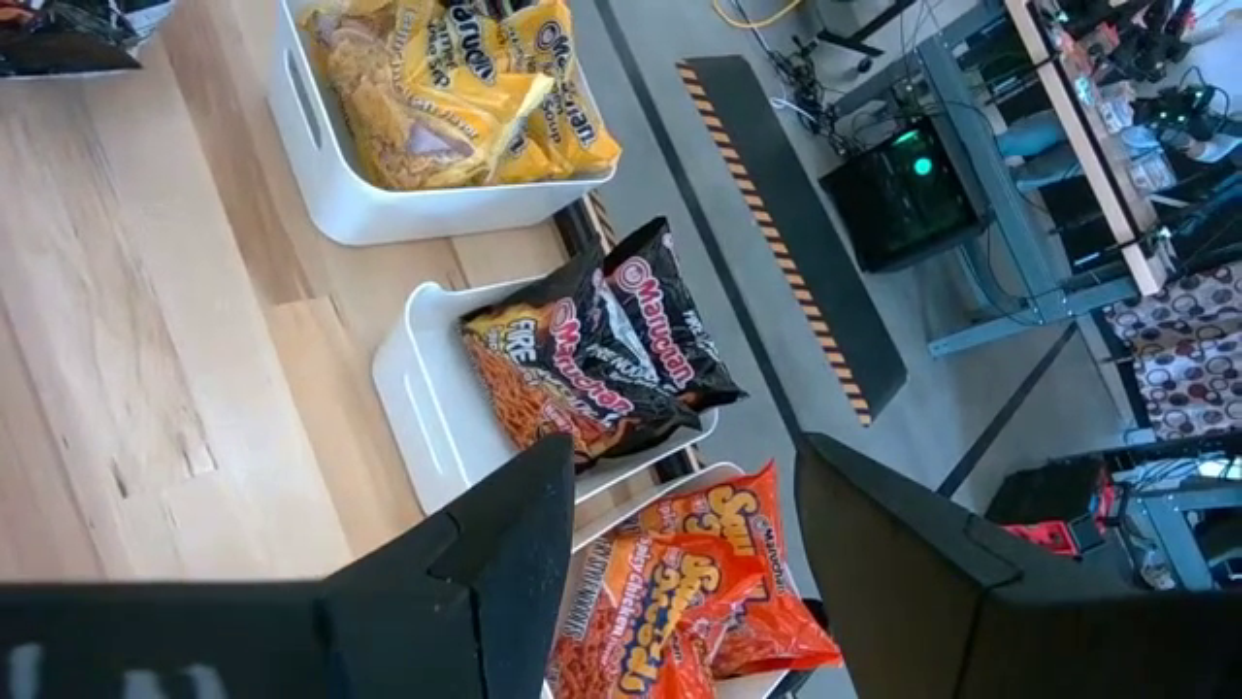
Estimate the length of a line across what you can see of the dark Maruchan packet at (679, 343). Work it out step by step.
Actual size ≈ 12.0 cm
Opposite edges: (629, 234), (708, 406)
Size in pixels = √((708 - 629)² + (406 - 234)²) = 189 px
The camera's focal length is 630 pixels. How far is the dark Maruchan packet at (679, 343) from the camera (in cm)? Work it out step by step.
Distance = focal length · actual size / size in pixels = 630 · 12.0 / 189 = 40.0 cm
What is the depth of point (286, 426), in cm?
33.3
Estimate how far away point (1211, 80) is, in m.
2.389
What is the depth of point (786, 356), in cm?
203.1
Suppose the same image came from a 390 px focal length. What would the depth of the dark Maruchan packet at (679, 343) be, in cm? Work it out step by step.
Distance = focal length · actual size / size in pixels = 390 · 12.0 / 189 = 24.8 cm
